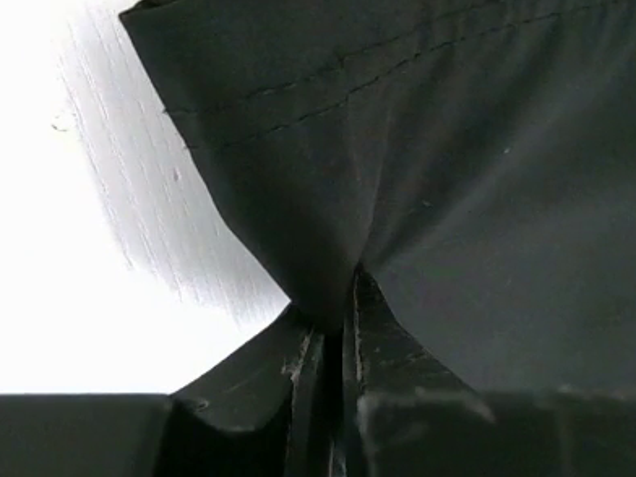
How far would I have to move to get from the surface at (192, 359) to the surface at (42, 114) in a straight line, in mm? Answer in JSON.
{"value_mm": 64}

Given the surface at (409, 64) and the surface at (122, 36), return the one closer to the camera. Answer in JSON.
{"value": "surface at (122, 36)"}

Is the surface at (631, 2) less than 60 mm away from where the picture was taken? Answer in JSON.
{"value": false}

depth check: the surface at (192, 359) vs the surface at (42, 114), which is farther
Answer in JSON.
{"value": "surface at (192, 359)"}

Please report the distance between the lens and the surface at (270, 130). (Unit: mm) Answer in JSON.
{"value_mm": 114}

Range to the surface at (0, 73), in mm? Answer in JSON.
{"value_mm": 99}

